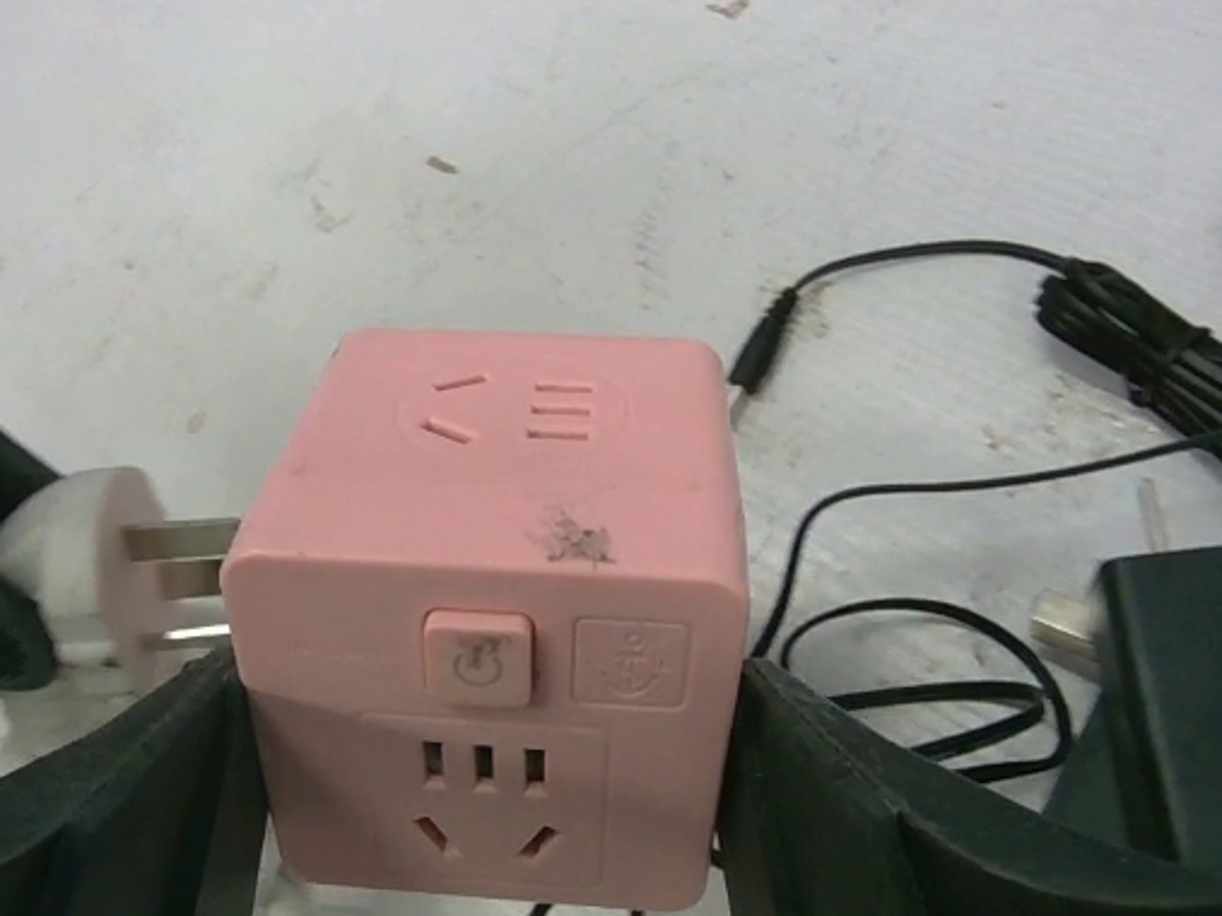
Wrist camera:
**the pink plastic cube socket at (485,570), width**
Close to 5.7 centimeters.

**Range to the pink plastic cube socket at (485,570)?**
The depth is 11.2 centimeters.

